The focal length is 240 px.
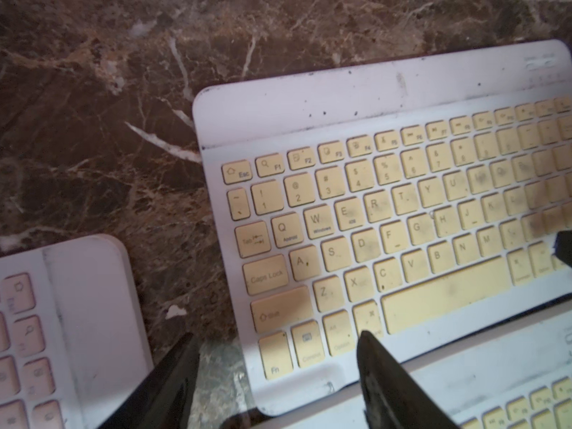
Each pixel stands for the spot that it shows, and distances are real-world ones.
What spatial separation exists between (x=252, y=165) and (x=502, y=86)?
16.6cm

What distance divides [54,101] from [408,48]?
0.185 meters

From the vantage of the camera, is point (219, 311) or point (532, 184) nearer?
point (219, 311)

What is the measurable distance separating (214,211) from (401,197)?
0.324 ft

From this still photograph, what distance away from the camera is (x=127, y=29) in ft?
0.356

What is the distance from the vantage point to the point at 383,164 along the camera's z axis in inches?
5.23

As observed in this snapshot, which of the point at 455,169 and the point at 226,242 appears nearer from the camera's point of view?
the point at 226,242

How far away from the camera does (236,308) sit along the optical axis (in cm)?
11.3

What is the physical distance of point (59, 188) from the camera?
0.101 m

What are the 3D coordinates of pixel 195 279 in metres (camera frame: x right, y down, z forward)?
(-0.042, 0.028, 0.112)

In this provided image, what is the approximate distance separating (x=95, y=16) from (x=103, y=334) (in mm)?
134

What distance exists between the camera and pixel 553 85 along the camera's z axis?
6.52 inches

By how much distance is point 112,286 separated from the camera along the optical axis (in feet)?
0.327

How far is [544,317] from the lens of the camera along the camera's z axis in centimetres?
15.5

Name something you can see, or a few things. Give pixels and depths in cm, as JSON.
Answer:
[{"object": "marble table", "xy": [49, 130], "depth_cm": 10.1}]

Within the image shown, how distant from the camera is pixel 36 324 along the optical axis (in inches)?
3.66

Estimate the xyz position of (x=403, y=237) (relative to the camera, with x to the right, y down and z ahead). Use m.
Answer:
(0.063, 0.012, 0.132)

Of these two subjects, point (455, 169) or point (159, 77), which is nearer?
point (159, 77)
